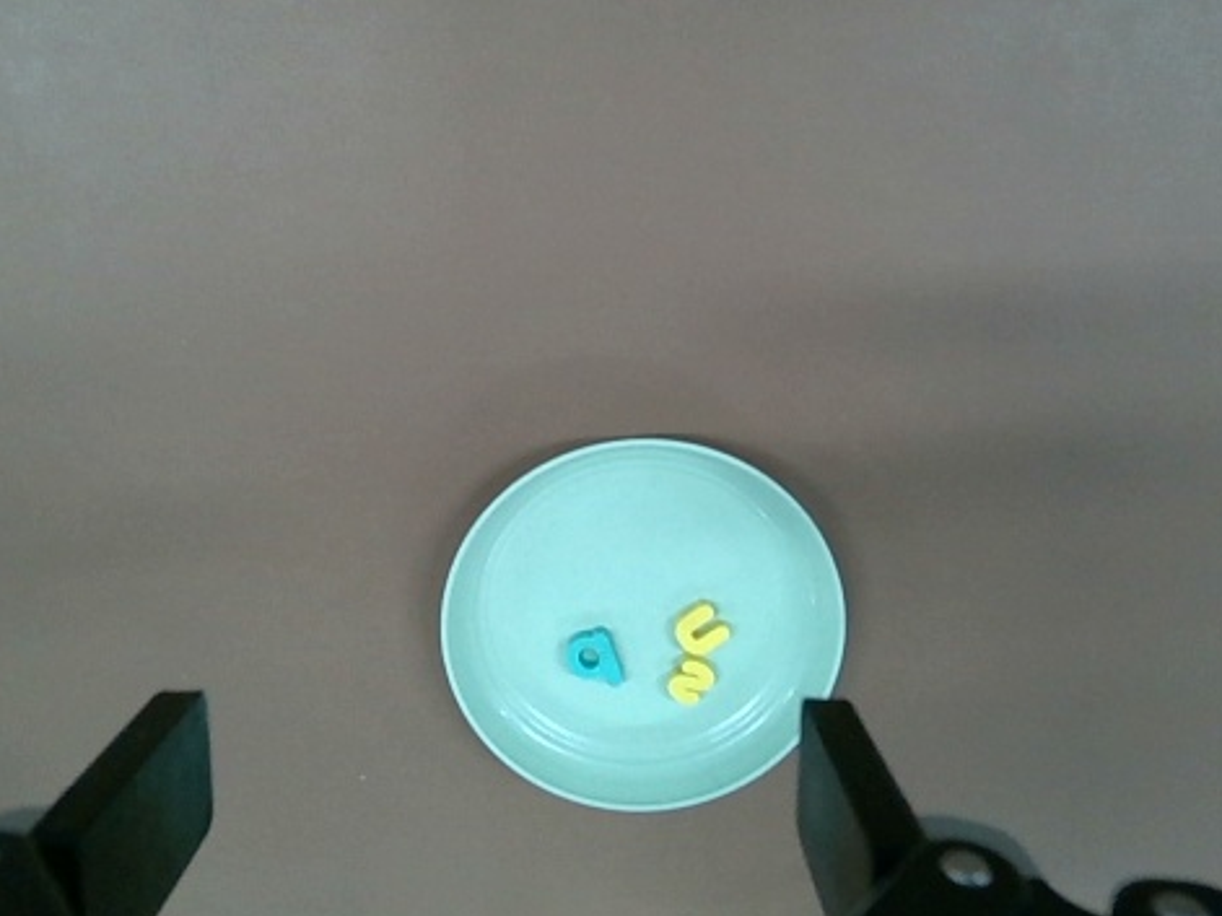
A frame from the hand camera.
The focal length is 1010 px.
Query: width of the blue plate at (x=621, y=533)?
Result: ~19.9 centimetres
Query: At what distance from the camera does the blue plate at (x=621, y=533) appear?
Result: ~50.2 centimetres
